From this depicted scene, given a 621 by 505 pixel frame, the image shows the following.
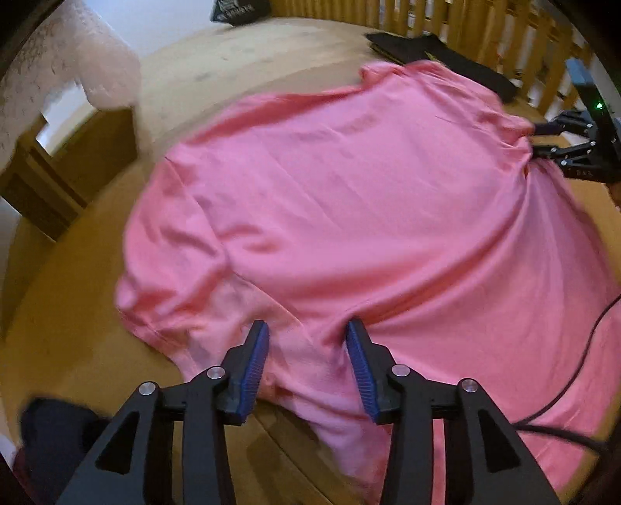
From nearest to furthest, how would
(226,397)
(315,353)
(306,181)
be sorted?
(226,397), (315,353), (306,181)

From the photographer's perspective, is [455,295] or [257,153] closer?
[455,295]

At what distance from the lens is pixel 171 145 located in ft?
0.65

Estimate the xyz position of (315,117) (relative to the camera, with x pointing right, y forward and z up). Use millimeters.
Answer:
(6, 179, 123)

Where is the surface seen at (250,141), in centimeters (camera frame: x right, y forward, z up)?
(-4.6, 17.0, 9.5)

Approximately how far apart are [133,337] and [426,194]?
0.725 feet

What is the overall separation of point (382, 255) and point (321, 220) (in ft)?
0.13

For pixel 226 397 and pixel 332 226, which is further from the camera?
pixel 332 226

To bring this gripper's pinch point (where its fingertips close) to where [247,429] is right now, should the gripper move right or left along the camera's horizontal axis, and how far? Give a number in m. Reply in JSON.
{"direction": "left", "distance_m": 0.032}

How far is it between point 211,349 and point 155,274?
59mm

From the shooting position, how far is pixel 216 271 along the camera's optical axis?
12.4 cm

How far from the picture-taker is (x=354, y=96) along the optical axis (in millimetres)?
193

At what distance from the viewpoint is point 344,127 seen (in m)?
0.17

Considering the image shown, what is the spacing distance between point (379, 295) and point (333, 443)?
80 mm

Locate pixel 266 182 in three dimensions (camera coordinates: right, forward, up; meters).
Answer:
(-0.028, 0.152, 0.052)

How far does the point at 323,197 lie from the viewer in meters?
0.15

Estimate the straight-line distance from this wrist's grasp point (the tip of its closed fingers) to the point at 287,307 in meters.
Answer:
0.02

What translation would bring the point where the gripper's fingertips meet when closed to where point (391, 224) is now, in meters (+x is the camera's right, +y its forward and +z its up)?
(0.050, 0.005, 0.056)

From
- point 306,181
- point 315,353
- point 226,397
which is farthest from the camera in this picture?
point 306,181

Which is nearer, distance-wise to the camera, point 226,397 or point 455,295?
point 226,397

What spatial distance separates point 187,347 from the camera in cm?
11.3

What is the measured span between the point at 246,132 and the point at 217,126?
1.08 inches

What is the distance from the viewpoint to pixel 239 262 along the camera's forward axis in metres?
0.12

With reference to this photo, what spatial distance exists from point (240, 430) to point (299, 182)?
15.6 centimetres

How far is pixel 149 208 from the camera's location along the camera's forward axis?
0.14 m

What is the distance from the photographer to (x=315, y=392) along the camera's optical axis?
100 millimetres

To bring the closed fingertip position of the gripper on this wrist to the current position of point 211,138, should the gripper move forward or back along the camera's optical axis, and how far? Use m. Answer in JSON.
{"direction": "forward", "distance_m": 0.041}
